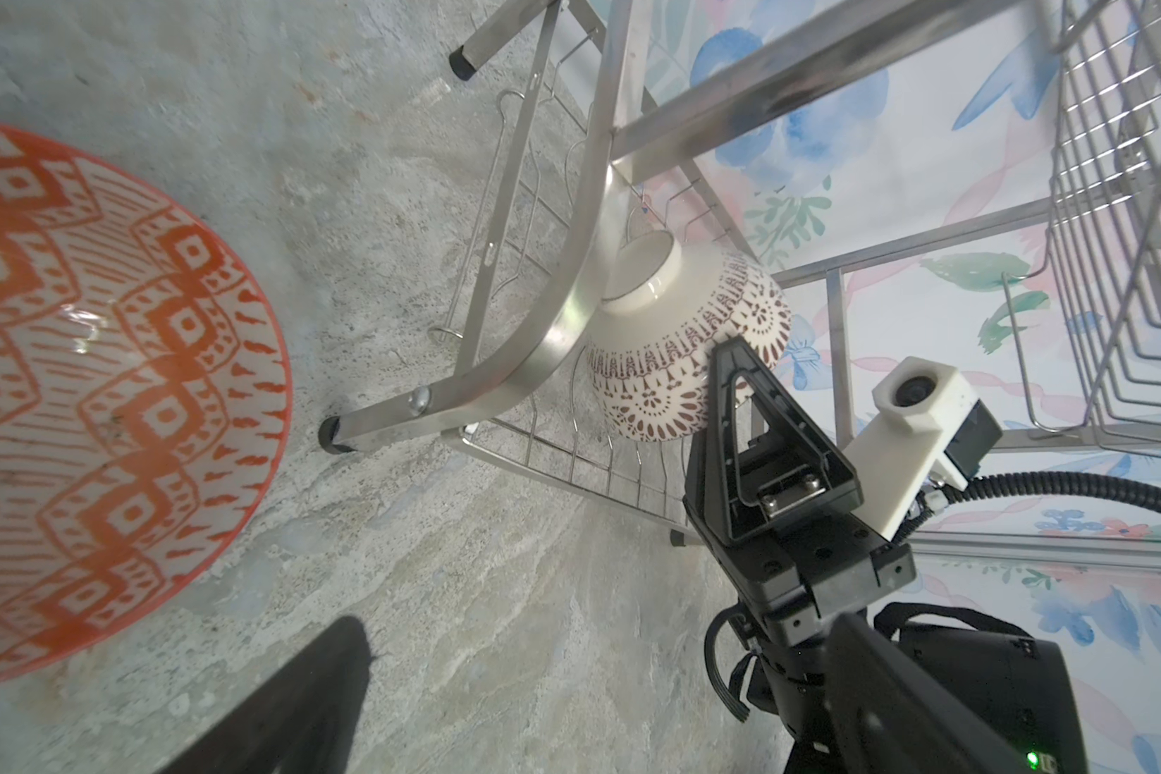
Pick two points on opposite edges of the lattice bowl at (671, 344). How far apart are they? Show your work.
Physical size ≈ 9.3 cm
Edge pixels: (645, 441), (723, 248)
Size in pixels = √((723 - 645)² + (441 - 248)²) = 208 px
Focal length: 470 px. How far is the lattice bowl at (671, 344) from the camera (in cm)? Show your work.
Depth = focal length × physical size / size in pixels = 470 × 9.3 / 208 = 21.0 cm
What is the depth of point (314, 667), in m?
0.078
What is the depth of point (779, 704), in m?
0.245
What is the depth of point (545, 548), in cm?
30.6
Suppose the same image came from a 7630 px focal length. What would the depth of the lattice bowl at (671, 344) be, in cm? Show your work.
Depth = focal length × physical size / size in pixels = 7630 × 9.3 / 208 = 341.1 cm
